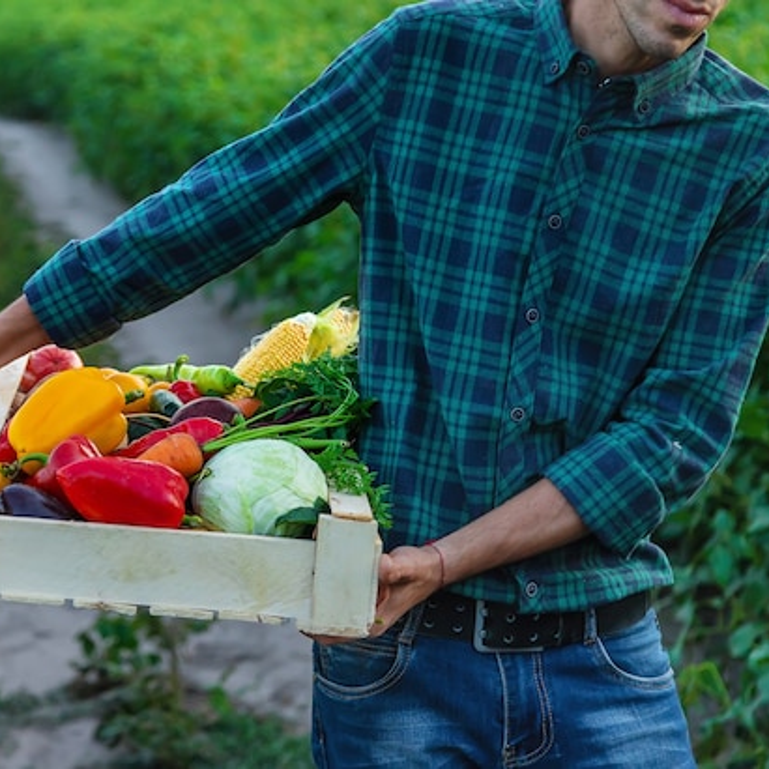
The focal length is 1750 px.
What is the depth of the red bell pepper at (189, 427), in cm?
225.2
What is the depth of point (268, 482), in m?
2.068
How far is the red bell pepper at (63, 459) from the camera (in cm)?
212.1
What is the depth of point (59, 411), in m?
2.240
